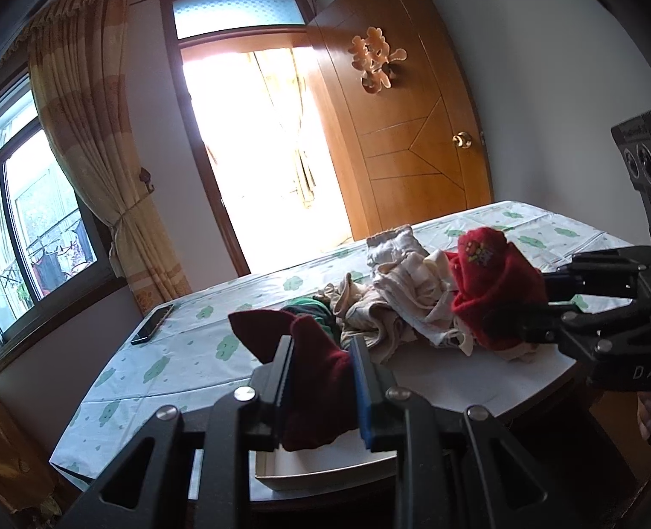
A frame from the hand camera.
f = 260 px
Need the farther of the wooden door located at column 415, row 157 and the dark phone located at column 152, row 324 from the camera.
Answer: wooden door
please estimate depth for the shallow white drawer located at column 321, row 477
Use cm.
Answer: 14.5
Range to the dark red garment located at column 312, row 396? Use cm.
Answer: 10.2
Is the distance from the camera to the spot at pixel column 231, row 260 smaller than the distance from the camera to the spot at pixel column 280, row 150? (Y/N)
Answer: Y
Estimate the camera's range to the spot at pixel column 234, row 159. Use cm.
Answer: 240.6
